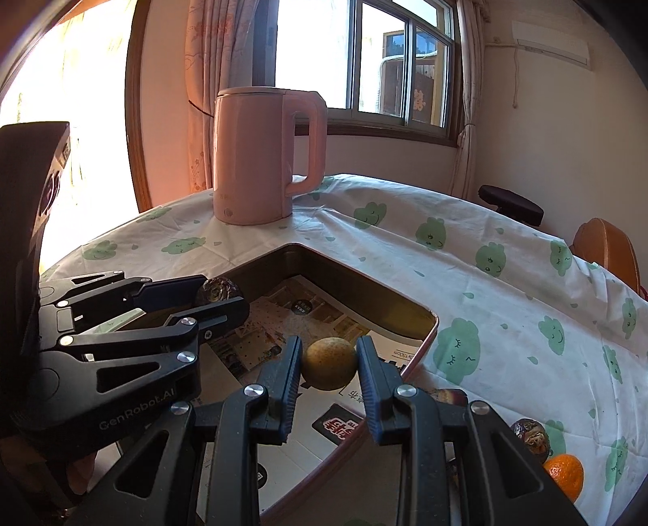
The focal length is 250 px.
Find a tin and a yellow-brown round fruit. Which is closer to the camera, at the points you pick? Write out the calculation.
Tin: at (365, 279), depth ≈ 18.6 cm
Yellow-brown round fruit: at (329, 363), depth ≈ 10.1 cm
Depths: 10.1 < 18.6
Closer to the camera: yellow-brown round fruit
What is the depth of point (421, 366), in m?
0.17
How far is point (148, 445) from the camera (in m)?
0.04
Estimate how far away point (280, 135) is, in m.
0.30
